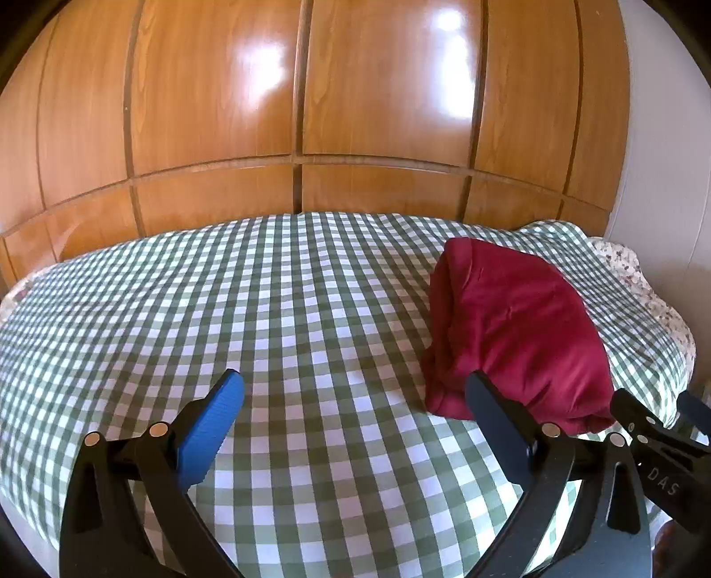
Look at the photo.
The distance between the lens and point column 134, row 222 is 477mm.
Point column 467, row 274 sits 289mm from the camera.
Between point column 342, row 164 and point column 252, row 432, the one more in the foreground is point column 252, row 432.
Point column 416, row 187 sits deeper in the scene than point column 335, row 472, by 416mm.
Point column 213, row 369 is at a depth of 235mm.
